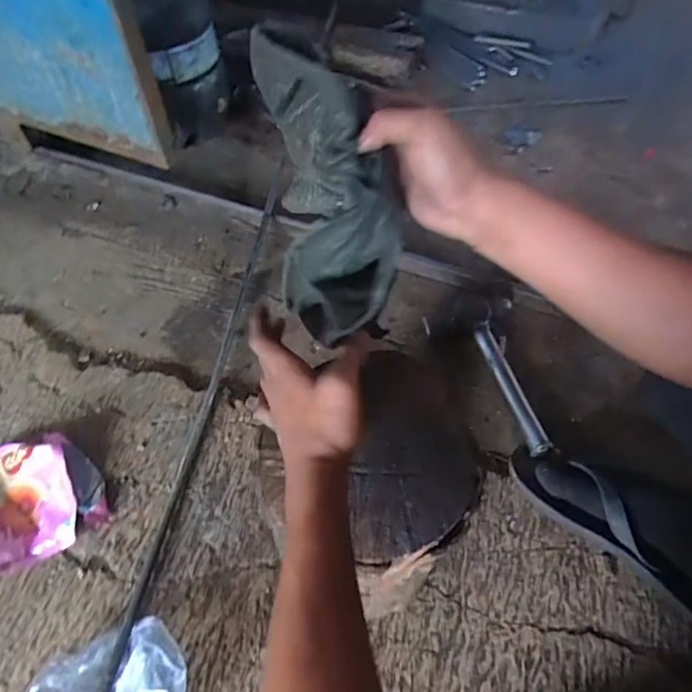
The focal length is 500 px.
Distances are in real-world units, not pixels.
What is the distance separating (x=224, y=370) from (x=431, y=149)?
500mm

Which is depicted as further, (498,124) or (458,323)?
(498,124)

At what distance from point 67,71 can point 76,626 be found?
0.798 m

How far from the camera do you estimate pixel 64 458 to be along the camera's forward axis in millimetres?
622

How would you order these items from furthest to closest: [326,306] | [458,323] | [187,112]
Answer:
[187,112], [458,323], [326,306]

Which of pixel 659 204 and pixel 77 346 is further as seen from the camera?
pixel 659 204

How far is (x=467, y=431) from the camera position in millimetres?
455

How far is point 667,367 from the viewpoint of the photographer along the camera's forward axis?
0.341m

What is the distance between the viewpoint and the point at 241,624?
54.5 cm

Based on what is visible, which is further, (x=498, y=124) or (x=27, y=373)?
(x=498, y=124)

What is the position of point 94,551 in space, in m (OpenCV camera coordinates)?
(-0.294, 0.240, 0.589)

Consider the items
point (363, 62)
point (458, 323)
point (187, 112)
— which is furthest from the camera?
point (363, 62)

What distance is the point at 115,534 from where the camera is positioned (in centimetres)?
59.8

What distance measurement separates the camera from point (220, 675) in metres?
0.523

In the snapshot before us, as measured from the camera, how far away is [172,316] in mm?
784

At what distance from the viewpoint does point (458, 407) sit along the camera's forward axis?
471 millimetres

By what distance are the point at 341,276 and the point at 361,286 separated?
0.018 metres

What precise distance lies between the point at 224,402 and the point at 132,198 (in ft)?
1.724

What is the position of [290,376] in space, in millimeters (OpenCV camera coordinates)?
(-41, 22, 370)

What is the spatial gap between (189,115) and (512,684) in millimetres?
1030

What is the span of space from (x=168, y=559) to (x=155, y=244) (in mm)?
527

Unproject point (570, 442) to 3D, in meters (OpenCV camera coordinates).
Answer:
(0.285, 0.123, 0.640)

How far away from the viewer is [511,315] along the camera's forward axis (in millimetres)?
735
